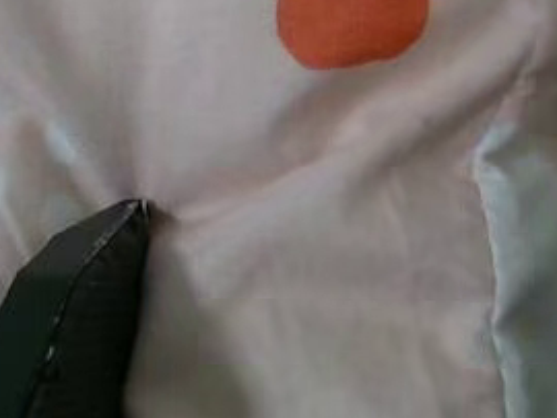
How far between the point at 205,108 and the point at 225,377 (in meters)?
0.033

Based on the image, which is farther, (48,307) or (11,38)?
(11,38)

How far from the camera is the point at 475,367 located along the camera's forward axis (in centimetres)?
9.5

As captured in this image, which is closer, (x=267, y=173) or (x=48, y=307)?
(x=48, y=307)

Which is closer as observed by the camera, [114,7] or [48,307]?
[48,307]

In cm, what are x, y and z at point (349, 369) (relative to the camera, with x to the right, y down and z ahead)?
(0.8, 1.8, 9.8)

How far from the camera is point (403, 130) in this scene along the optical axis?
0.333 ft

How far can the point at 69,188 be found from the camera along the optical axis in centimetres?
11.2

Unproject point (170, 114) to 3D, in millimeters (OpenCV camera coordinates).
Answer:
(-14, -12, 109)

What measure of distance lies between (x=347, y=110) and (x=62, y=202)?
0.129 ft

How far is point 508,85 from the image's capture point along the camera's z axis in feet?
0.331

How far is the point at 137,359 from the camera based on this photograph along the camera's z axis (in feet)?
0.324

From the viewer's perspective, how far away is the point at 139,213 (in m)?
0.099

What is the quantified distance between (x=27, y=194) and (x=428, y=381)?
2.17 inches

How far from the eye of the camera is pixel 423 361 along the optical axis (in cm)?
9.7

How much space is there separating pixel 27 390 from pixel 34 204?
3.8 cm

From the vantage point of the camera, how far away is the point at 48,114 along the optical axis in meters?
0.111

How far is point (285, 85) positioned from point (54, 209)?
0.112 ft

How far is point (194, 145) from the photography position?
0.356ft

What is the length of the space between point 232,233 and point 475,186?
0.030m

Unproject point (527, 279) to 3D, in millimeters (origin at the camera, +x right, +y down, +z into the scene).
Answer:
(28, 8, 94)
